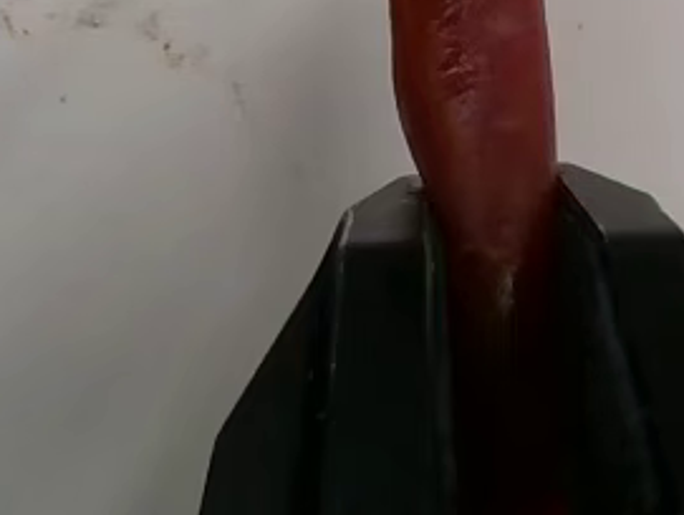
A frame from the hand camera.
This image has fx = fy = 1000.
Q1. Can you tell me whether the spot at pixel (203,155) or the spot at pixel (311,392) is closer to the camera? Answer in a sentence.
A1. Comparing the spot at pixel (203,155) with the spot at pixel (311,392), the nearer to the camera is the spot at pixel (311,392).

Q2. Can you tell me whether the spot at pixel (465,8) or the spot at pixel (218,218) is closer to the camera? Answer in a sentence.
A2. Comparing the spot at pixel (465,8) with the spot at pixel (218,218), the nearer to the camera is the spot at pixel (465,8).

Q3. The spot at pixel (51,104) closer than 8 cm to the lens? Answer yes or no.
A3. No

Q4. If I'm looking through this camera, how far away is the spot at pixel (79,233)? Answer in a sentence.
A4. As far as I can tell, the spot at pixel (79,233) is 17.4 cm from the camera.

